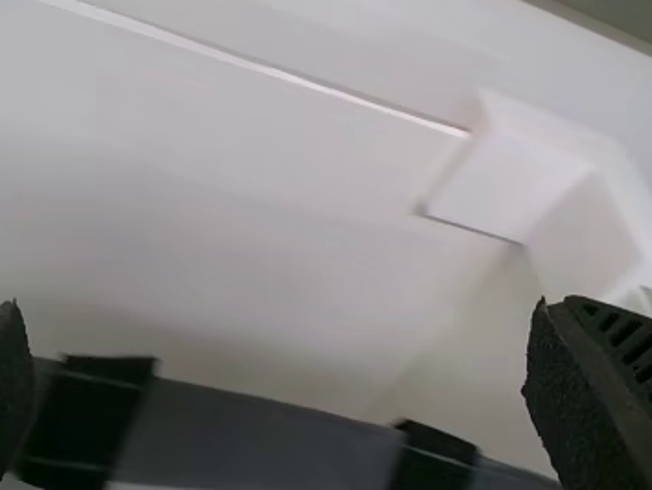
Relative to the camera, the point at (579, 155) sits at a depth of 34.9 centimetres.
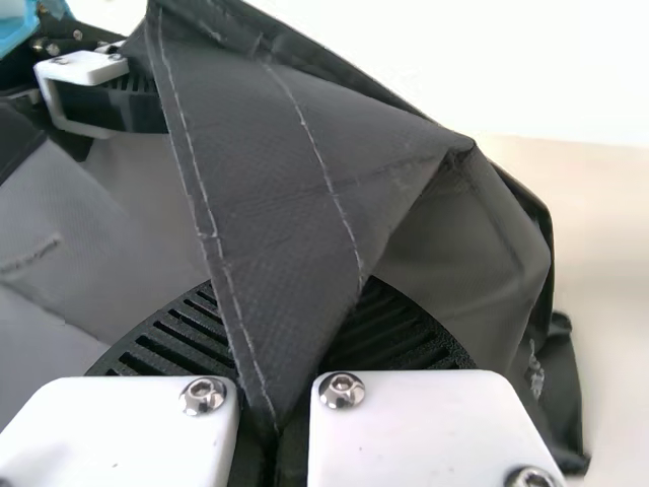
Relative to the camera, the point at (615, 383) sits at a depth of 30.8 centimetres.
